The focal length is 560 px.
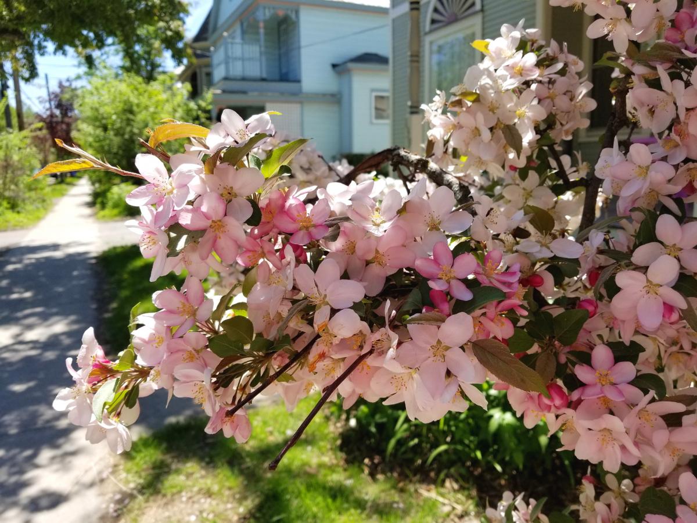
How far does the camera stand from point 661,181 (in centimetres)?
88

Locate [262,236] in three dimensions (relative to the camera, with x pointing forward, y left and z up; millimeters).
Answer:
(805, 123, 36)

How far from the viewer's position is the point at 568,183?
1419 millimetres

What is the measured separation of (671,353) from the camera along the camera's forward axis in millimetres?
1005

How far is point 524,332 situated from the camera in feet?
2.62

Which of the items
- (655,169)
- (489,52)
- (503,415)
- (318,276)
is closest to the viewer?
(318,276)

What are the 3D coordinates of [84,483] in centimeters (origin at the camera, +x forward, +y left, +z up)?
(301, 142, -119)

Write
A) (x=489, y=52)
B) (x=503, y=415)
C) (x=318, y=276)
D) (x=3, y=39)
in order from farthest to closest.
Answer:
(x=3, y=39) → (x=503, y=415) → (x=489, y=52) → (x=318, y=276)

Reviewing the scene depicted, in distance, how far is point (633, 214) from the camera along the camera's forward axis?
35.6 inches

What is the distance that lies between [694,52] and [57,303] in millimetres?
6850

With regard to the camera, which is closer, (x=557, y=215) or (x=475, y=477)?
(x=557, y=215)

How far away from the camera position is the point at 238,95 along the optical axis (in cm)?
1689

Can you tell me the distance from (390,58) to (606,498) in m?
9.34

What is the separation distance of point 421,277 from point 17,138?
16327mm

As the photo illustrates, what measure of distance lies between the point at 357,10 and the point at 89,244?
1189cm

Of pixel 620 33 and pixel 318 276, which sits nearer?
pixel 318 276

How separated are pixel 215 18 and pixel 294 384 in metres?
22.8

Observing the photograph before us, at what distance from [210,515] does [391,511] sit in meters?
0.85

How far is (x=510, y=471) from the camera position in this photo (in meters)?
2.79

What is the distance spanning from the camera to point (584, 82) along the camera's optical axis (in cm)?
142

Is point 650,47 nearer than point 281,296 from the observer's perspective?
No

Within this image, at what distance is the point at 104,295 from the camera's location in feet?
21.9

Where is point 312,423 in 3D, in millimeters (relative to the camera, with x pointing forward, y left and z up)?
(3391, 219, -980)
